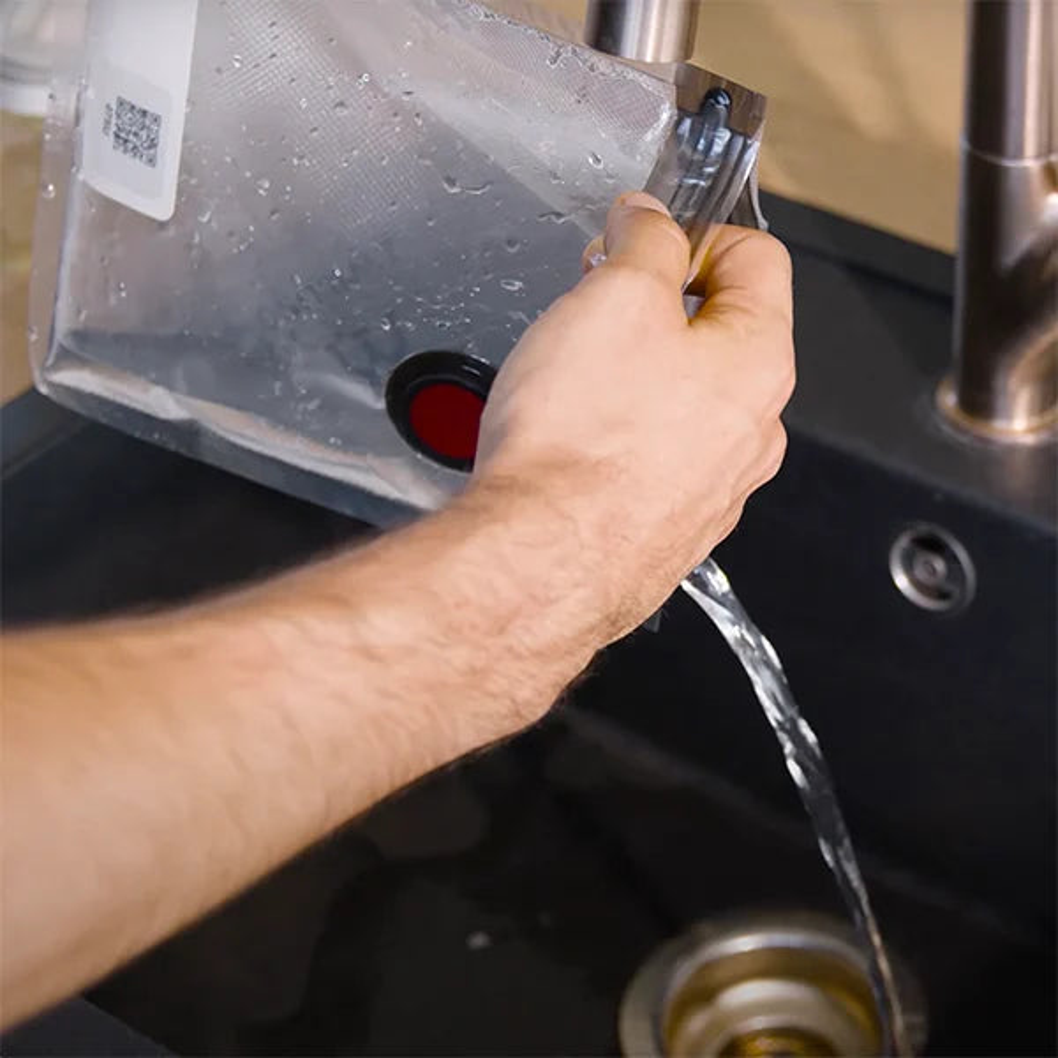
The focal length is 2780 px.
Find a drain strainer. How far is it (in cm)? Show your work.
Position in the image: (759, 995)
Edge pixels: (625, 998), (917, 991)
Size in the image = √((917 - 625)² + (998 - 991)²) = 292 px
Actual size ≈ 11.1 cm
Distance from the camera = focal length × actual size / size in the image = 2780 × 11.1 / 292 = 105.7 cm
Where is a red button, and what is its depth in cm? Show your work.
Position in the image: (447, 418)
Edge pixels: (422, 388), (475, 452)
Size in the image = √((475 - 422)² + (452 - 388)²) = 83 px
Actual size ≈ 2.6 cm
Distance from the camera = focal length × actual size / size in the image = 2780 × 2.6 / 83 = 87.1 cm
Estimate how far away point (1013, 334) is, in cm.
94.8
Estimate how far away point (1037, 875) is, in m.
1.034
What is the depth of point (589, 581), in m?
0.747
